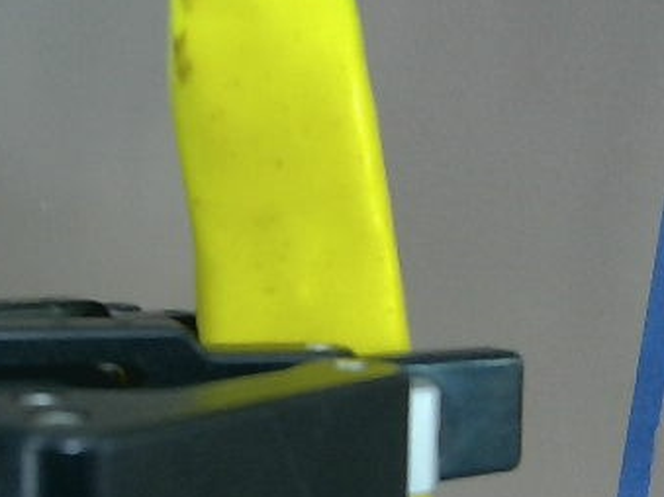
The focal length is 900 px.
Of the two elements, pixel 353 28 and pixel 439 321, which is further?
pixel 439 321

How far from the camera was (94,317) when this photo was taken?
0.15 meters

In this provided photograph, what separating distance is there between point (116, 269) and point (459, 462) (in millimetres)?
272

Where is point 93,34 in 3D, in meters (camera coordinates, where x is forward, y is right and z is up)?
(0.392, -0.106, 0.095)

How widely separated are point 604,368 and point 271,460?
251mm

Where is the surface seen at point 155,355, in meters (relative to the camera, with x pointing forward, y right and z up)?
(0.144, -0.028, -0.017)

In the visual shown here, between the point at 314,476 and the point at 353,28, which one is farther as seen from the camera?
the point at 353,28

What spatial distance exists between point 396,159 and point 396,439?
235mm

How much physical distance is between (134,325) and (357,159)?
4.7 centimetres

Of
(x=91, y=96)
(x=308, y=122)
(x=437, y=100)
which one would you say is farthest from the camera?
(x=91, y=96)

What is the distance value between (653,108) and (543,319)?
0.274 ft

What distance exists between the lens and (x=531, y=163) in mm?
343

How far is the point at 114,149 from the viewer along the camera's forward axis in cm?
39.2

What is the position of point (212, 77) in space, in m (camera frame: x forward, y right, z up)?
(0.152, -0.020, 0.029)

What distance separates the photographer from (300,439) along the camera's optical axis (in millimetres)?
116

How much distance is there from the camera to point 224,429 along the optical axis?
0.349 ft

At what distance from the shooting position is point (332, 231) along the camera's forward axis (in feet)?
0.51

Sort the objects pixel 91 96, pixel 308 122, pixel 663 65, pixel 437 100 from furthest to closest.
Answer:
1. pixel 91 96
2. pixel 437 100
3. pixel 663 65
4. pixel 308 122

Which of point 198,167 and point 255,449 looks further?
point 198,167

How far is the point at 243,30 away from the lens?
0.15m

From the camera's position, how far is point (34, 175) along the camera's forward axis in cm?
40.5

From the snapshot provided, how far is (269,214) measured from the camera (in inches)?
6.10

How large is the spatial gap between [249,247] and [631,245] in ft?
0.70
